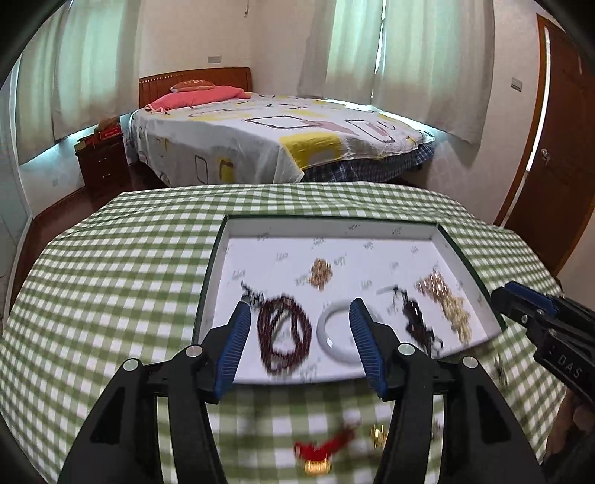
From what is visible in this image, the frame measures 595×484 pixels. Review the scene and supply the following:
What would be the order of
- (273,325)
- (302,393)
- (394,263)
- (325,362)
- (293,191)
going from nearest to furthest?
(302,393) < (325,362) < (273,325) < (394,263) < (293,191)

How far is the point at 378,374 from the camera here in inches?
2.73

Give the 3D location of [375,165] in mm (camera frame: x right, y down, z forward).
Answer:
(304, -343, 855)

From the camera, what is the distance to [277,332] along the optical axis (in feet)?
0.679

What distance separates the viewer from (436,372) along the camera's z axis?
64 millimetres

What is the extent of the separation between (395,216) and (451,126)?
144.4cm

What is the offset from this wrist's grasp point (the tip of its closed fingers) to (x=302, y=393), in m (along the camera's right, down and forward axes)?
(0.002, 0.087, 0.035)

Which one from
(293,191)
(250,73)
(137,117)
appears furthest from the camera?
(250,73)

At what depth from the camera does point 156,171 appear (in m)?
1.210

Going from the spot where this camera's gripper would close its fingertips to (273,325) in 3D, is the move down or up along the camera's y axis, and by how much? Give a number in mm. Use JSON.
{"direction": "down", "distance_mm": 39}

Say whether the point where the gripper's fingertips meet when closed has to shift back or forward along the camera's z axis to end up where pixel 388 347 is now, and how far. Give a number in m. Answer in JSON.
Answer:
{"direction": "back", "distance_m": 0.052}

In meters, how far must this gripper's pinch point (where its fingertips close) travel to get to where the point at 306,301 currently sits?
0.111

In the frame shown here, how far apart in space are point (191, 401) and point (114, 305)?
244 mm

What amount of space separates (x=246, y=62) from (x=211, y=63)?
1.598ft

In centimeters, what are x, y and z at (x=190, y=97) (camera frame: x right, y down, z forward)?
(-94.6, -130.3, 147.0)

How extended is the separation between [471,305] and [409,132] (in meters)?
1.331

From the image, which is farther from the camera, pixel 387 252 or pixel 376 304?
pixel 387 252

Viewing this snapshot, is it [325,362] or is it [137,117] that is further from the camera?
[137,117]

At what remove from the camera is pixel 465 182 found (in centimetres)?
133.7

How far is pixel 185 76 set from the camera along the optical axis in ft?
5.332

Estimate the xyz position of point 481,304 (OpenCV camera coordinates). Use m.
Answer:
(0.238, 0.073, 0.225)

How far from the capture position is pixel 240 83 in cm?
214.1

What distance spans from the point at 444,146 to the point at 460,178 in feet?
0.875

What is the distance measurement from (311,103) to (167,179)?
1.150 meters

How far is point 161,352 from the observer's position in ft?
0.570

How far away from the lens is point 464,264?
0.267 metres
